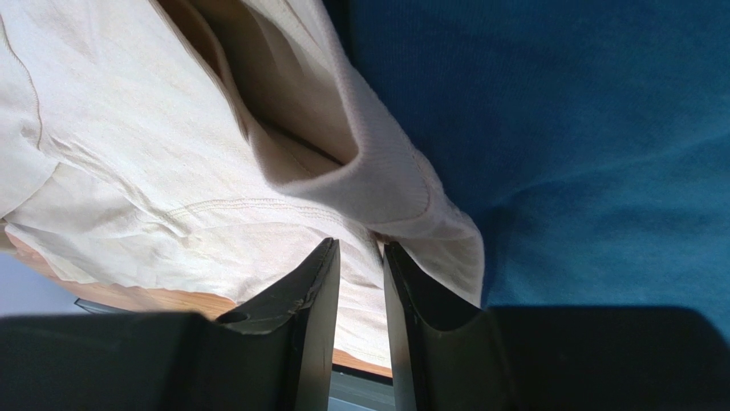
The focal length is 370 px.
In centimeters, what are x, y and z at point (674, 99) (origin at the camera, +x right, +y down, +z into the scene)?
(6.2, -2.1, 7.2)

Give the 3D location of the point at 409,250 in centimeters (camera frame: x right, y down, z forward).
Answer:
(1.9, 1.7, 14.0)

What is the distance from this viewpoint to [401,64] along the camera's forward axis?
0.084 metres

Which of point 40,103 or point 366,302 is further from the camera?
point 366,302

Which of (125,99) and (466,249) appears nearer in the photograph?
(466,249)

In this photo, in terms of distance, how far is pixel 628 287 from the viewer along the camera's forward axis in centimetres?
11.0

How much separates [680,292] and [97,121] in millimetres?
252

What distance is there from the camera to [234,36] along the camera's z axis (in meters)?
0.113

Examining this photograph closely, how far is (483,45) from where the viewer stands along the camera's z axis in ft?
0.249

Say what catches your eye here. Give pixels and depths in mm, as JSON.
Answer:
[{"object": "teal shirt", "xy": [582, 128], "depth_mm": 82}]

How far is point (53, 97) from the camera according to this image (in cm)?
18.7

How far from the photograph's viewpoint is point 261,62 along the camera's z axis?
116mm

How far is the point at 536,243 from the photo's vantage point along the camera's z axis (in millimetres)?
111

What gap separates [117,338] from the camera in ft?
0.109

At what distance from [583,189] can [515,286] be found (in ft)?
0.147

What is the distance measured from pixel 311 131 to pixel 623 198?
0.305ft

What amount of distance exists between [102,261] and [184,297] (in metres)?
0.108

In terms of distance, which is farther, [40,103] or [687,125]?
[40,103]
